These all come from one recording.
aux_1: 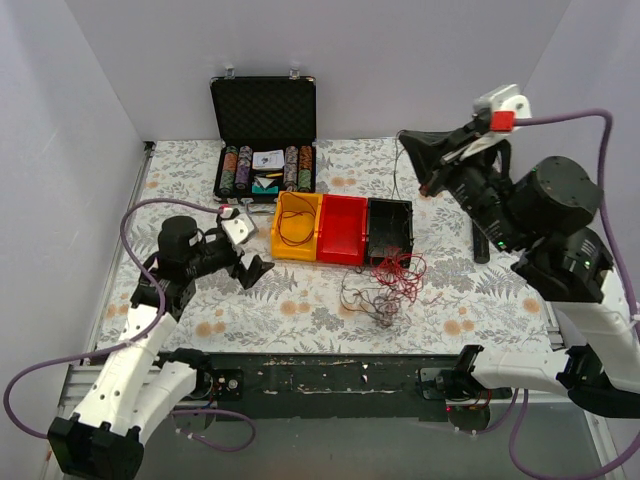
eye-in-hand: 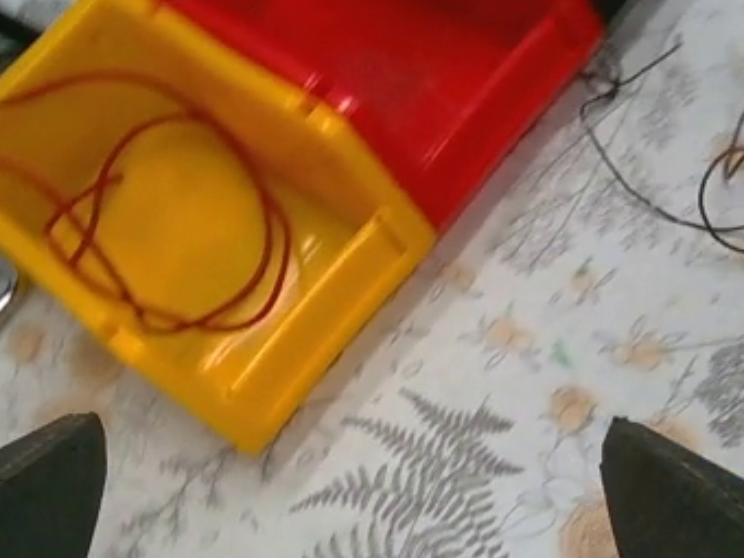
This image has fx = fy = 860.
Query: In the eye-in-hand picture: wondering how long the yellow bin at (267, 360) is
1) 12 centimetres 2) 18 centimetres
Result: 2) 18 centimetres
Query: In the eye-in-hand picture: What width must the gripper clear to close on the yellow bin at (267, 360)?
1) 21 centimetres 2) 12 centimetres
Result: 2) 12 centimetres
